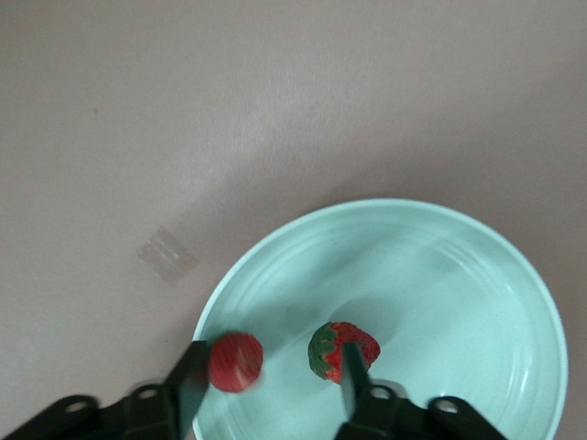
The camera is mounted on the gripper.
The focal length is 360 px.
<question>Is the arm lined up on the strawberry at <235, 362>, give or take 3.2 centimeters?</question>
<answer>yes</answer>
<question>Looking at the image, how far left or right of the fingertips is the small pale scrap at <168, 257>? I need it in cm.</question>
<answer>It comes to 6.1 centimeters to the left.</answer>
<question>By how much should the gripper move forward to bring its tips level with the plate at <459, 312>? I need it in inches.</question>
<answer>About 1.2 inches along the axis.</answer>
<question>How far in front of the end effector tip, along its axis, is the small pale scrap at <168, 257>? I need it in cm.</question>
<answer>Roughly 3.7 centimeters ahead of the tips.</answer>
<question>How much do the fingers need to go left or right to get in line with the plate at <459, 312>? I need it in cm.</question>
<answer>10.0 centimeters to the right, approximately.</answer>
